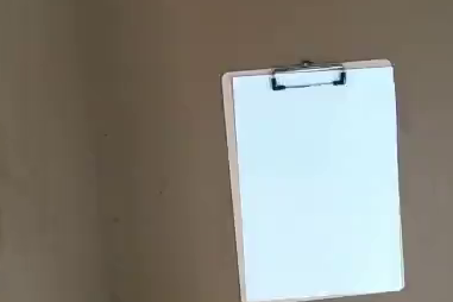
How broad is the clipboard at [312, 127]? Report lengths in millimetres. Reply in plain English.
I'd put it at 221mm.
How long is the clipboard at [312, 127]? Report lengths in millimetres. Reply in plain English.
313mm, roughly.
